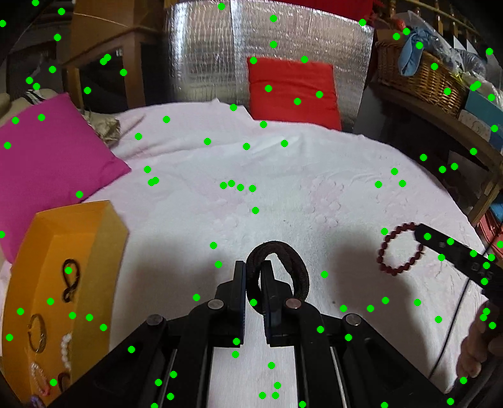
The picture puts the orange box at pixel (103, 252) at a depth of 170mm.
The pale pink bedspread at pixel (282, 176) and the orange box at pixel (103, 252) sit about 315mm from each other.
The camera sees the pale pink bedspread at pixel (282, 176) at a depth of 365mm.
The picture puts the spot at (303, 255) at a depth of 236mm.
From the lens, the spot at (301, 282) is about 111mm away.
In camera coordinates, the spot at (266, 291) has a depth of 84mm.
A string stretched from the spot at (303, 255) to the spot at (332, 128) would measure 692mm.
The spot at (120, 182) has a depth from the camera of 359mm.
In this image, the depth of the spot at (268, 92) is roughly 707mm.
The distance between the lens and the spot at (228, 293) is 81mm.
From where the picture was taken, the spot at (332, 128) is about 739mm away.
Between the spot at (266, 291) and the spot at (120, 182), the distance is 412mm.
